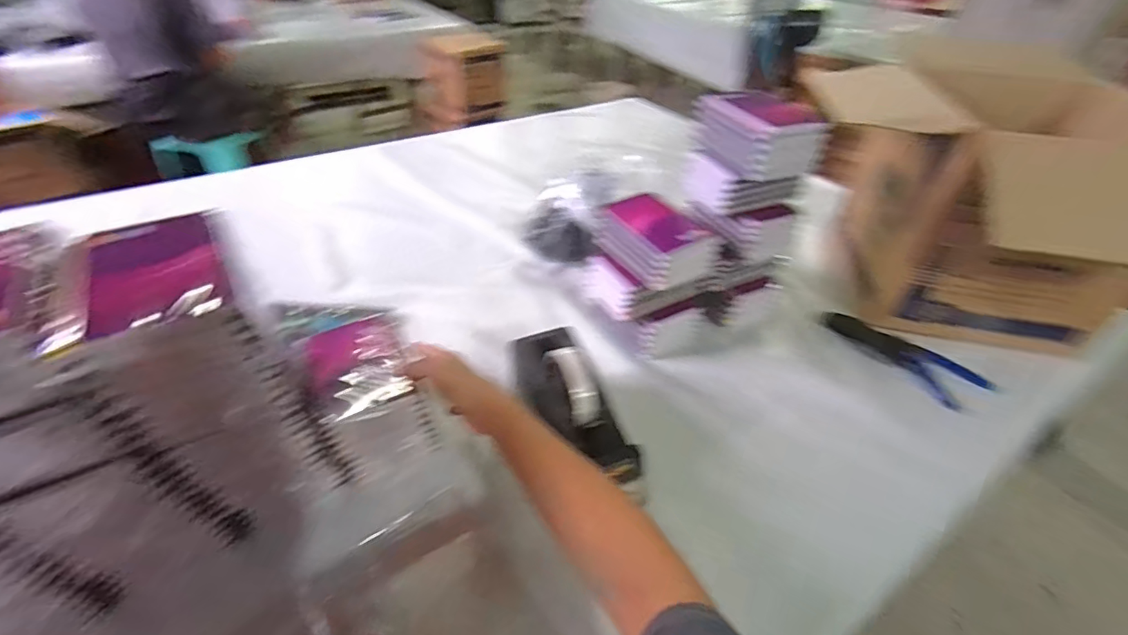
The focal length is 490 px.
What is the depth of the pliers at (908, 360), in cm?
68.0
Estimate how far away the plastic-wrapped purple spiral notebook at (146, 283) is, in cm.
32.5
